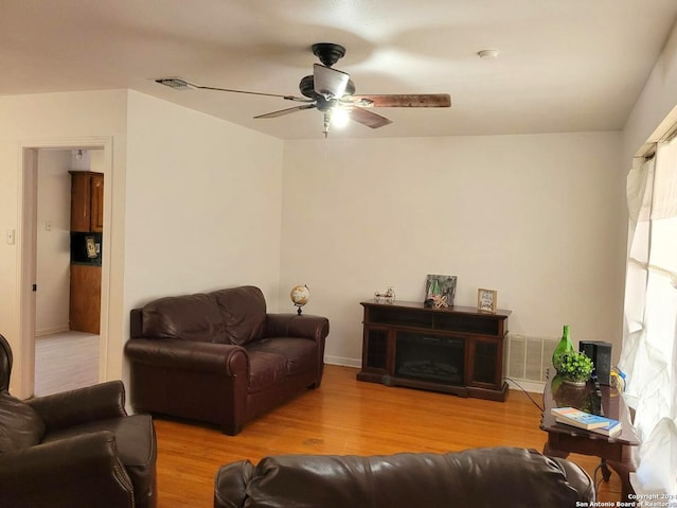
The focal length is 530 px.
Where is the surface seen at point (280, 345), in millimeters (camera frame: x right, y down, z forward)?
(-519, 811, 4680)

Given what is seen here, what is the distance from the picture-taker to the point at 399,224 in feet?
18.6

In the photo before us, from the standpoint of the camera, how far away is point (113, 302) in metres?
4.02

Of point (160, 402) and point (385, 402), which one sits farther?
point (385, 402)

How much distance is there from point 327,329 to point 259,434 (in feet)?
4.93

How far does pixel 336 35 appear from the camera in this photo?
2.68 m

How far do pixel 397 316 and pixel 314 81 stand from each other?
122 inches

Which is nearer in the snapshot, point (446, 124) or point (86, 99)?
point (86, 99)

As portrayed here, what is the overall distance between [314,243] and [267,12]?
12.3ft

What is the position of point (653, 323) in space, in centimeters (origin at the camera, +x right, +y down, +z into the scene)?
(183, 41, 305)

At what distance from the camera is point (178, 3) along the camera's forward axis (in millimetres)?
2354

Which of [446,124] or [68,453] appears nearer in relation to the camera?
[68,453]

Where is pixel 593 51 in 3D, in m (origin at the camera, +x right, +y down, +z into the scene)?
(1.36, -1.08, 2.80)

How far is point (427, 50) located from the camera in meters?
2.85

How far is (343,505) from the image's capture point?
1134 millimetres

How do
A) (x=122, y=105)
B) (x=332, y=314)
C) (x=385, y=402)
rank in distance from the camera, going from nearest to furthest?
1. (x=122, y=105)
2. (x=385, y=402)
3. (x=332, y=314)

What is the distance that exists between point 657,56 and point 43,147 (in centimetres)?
436

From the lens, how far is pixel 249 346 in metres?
4.76

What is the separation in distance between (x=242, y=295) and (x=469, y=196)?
98.3 inches

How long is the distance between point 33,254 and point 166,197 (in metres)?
1.26

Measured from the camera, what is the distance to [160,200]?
429 cm

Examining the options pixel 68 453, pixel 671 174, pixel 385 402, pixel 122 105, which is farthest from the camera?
pixel 385 402

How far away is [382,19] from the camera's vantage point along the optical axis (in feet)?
8.05
